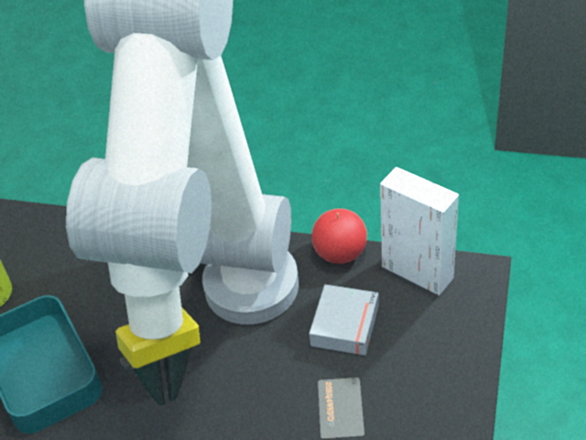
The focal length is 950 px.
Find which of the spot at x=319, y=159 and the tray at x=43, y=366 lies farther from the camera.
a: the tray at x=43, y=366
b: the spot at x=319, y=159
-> b
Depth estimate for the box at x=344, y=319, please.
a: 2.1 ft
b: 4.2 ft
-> b
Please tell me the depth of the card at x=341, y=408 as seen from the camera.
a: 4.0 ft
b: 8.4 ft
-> a
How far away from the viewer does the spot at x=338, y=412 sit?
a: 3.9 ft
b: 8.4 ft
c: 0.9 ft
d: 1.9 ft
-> a
